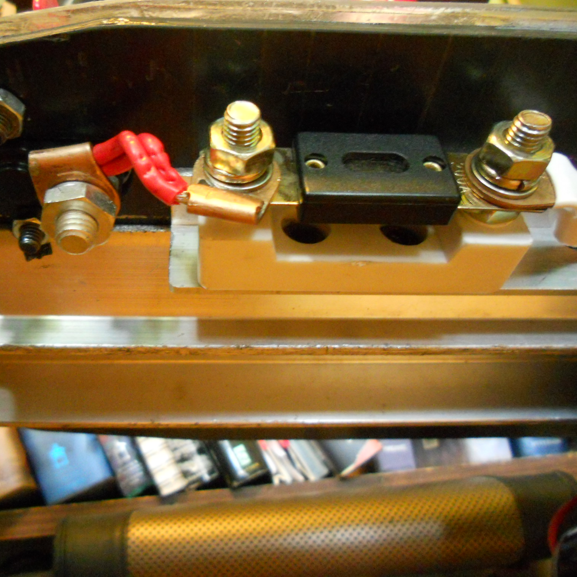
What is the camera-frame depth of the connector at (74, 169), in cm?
15.3
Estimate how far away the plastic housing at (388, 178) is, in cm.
14.0
